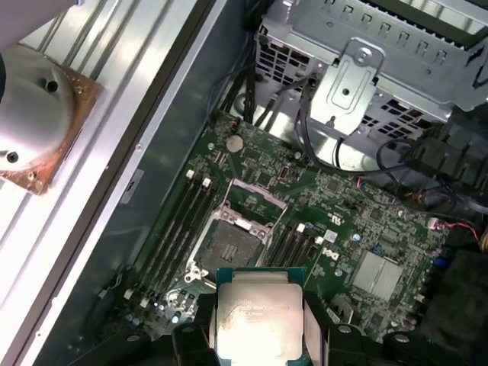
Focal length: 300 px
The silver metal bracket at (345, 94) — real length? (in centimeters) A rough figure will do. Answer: 8 cm
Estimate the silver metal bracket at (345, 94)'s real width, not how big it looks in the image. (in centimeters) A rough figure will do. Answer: 5 cm
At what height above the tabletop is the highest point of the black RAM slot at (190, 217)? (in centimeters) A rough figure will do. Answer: 2 cm
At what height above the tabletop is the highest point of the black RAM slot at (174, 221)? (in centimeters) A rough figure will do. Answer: 2 cm
